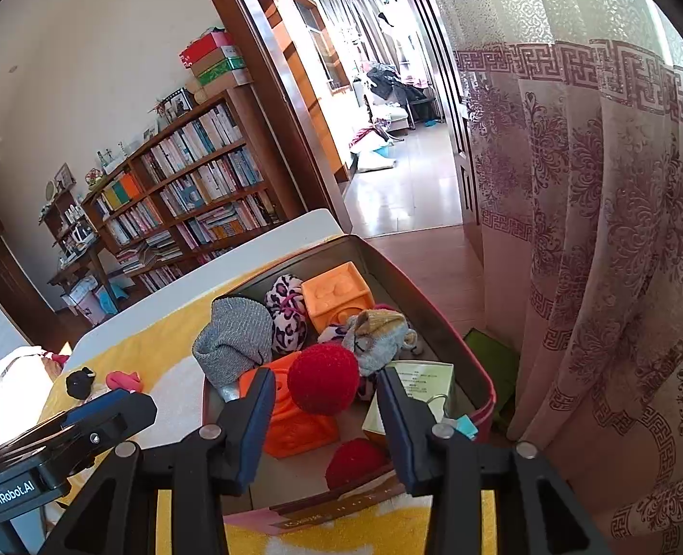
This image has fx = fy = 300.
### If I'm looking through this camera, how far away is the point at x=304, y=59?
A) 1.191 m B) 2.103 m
B)

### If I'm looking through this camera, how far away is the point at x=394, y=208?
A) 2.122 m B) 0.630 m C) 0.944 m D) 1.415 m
A)

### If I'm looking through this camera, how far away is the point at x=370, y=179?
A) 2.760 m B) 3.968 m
A)

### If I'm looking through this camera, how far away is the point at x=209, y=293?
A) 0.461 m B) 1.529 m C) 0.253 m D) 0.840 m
A)

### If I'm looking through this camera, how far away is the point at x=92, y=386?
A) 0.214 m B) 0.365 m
B)

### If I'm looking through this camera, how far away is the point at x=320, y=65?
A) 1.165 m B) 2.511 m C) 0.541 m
B)

